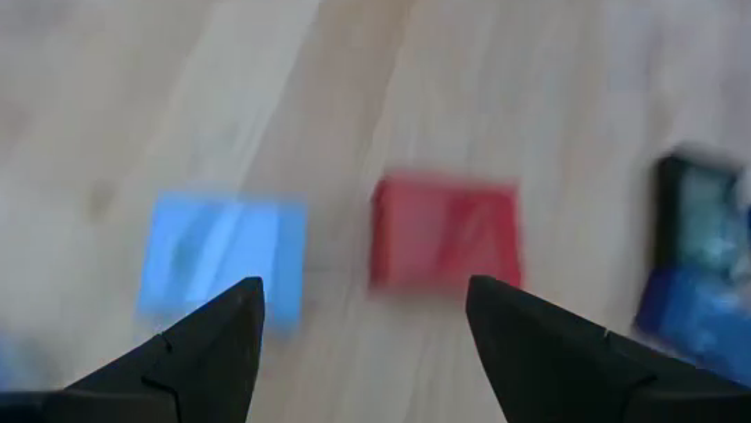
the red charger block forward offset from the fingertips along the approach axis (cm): 6.4
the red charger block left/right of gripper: right
